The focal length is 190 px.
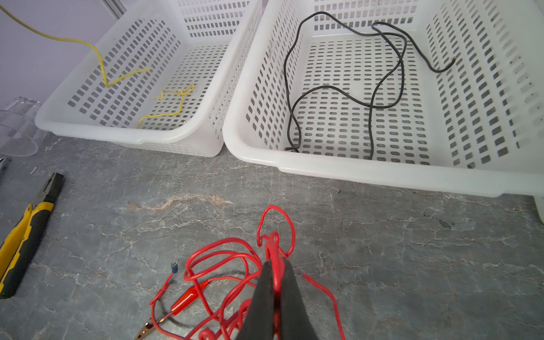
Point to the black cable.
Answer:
(371, 129)

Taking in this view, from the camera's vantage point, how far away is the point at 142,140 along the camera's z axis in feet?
0.640

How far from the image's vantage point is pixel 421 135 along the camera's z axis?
243 millimetres

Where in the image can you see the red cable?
[272, 244]

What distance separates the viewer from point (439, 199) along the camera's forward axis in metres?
0.211

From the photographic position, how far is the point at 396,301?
0.593 ft

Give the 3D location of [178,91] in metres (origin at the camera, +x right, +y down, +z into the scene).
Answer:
(-0.193, -0.135, 0.380)

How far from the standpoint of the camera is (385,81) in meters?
0.288

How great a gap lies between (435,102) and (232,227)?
305 mm

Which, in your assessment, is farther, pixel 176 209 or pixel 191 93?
pixel 191 93

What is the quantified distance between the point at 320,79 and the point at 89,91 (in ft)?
1.210

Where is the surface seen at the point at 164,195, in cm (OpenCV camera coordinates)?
(-16.5, 4.5, 28.5)

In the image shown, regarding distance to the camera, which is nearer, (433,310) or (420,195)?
(433,310)

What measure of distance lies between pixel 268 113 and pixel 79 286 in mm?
325

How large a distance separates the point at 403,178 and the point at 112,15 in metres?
0.910

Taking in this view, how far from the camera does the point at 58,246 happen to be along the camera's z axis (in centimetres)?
28.3

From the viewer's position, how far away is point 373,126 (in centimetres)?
25.9

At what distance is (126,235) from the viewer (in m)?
0.268

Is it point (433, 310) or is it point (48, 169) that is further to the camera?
point (48, 169)
